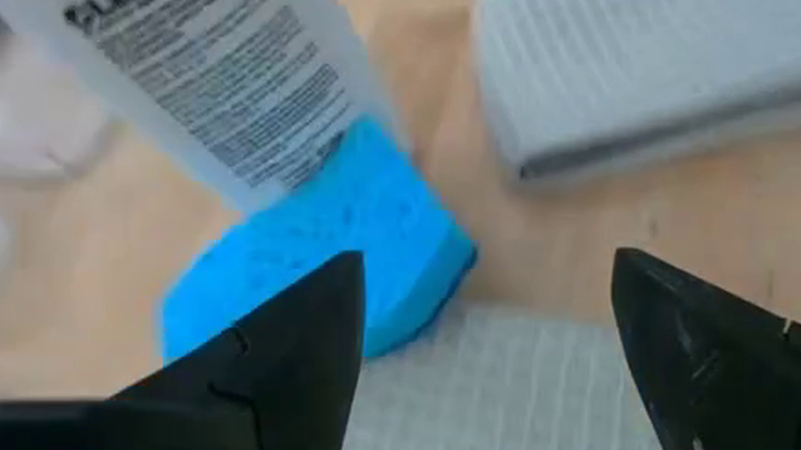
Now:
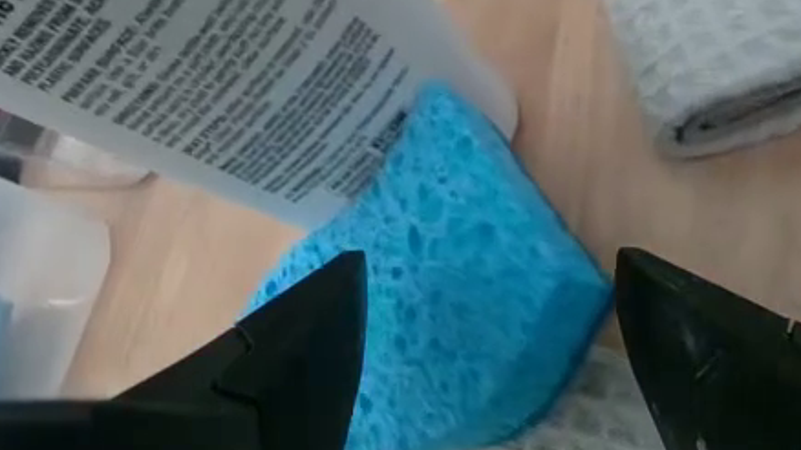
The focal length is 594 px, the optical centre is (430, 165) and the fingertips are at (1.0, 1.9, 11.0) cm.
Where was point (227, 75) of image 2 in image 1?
[240, 84]
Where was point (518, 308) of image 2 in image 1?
[411, 262]
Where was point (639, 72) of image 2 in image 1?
[500, 127]
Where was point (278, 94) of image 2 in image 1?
[267, 103]
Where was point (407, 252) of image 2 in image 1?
[333, 228]
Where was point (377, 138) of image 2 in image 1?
[320, 148]
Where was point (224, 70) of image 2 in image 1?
[239, 79]
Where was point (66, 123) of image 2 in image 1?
[123, 96]
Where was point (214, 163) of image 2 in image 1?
[208, 145]
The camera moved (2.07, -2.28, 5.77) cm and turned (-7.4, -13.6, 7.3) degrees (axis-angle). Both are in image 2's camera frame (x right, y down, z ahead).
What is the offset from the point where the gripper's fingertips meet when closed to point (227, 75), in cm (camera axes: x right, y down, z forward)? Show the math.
Same point in image 1: (240, 84)
Lens distortion: small
Without the rotation = (240, 84) rotated by (7.4, 13.6, -7.3) degrees = (371, 25)
Disparity in x = 371 - 227 = 144 px
Pixels from centre = 371 - 430 = -59 px
Depth = (focal length × move right - pixels from centre × move ahead) / disparity = (594 × 2.07 - (-59) × 5.77) / 144 = (1229.58 - (-340.43)) / 144 = 1570.01 / 144 = 10.9 cm
Right of the camera = (x - centre x) × depth / focal length = (227 - 430) × 10.9 / 594 = -3.7 cm
Down from the camera = (y - centre y) × depth / focal length = (75 - 165) × 10.9 / 594 = -1.7 cm
Offset = (right, down, depth) - fingertips = (-3.7, -1.7, 10.9) - (1.0, 1.9, 11.0) = (-4.7, -3.6, -0.1) cm
If I closed now, would that point be between the fingertips? no
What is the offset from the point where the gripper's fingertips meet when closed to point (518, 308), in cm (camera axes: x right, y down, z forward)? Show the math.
Same point in image 1: (411, 262)
Lens distortion: small
Without the rotation = (411, 262) rotated by (7.4, 13.6, -7.3) degrees = (561, 178)
Disparity in y = 178 - 308 = -130 px
Pixels from centre = 178 - 165 = 13 px
Depth = (focal length × move down - pixels from centre × move ahead) / disparity = (594 × (-2.28) - 13 × 5.77) / (-130) = (-1354.32 - 75.01) / (-130) = -1429.33 / (-130) = 11.0 cm
Right of the camera = (x - centre x) × depth / focal length = (518 - 430) × 11.0 / 594 = 1.6 cm
Down from the camera = (y - centre y) × depth / focal length = (308 - 165) × 11.0 / 594 = 2.6 cm
Offset = (right, down, depth) - fingertips = (1.6, 2.6, 11.0) - (1.0, 1.9, 11.0) = (0.6, 0.7, 0.0) cm
If I closed now, would that point be between the fingertips? yes
